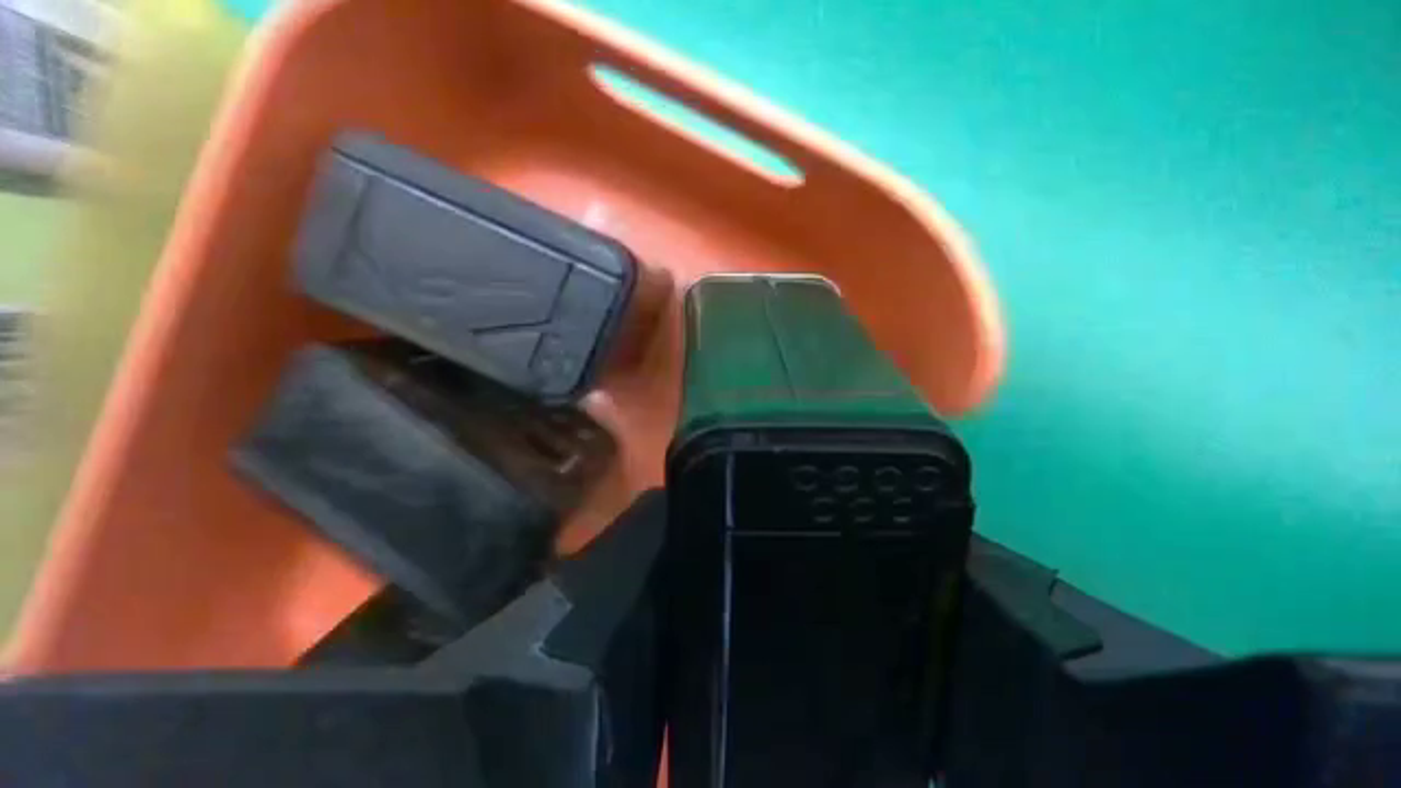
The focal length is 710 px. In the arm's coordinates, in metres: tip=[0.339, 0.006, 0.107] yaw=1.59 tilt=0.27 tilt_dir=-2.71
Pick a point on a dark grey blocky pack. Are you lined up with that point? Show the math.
Dark grey blocky pack: pixel (808, 416)
Spot straight below the gripper: (774, 518)
Error right in the picture ~ 0.004 m
Error up in the picture ~ 0.021 m
Picture right, in the arm's axes = (cos(yaw), sin(yaw)) = (cos(1.59), sin(1.59)) = (-0.019, 1.000)
Picture up, in the arm's axes = (-sin(yaw), cos(yaw)) = (-1.000, -0.019)
Move = error right * picture right + error up * picture up = 0.004 * (-0.019, 1.000) + 0.021 * (-1.000, -0.019) = (-0.021, 0.004) m
Goal = tip + move = (0.339, 0.006) + (-0.021, 0.004) = (0.318, 0.010) m
Distance to move = sqrt((-0.021)**2 + 0.004**2) = 0.021 m
Lined up (within 0.02 m)? 0.021 >= 0.02, so no
